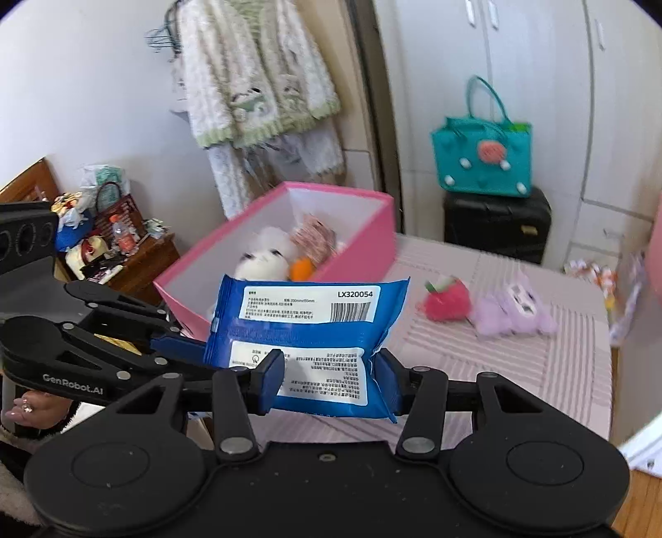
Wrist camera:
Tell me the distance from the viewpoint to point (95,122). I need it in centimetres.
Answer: Roughly 93 cm.
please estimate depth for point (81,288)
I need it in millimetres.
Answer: Close to 177 mm.
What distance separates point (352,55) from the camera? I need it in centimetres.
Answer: Roughly 94 cm from the viewpoint.
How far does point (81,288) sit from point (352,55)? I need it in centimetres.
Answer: Approximately 121 cm.
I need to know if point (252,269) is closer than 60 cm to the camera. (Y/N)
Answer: Y
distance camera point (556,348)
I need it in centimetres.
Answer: Close to 30 cm.
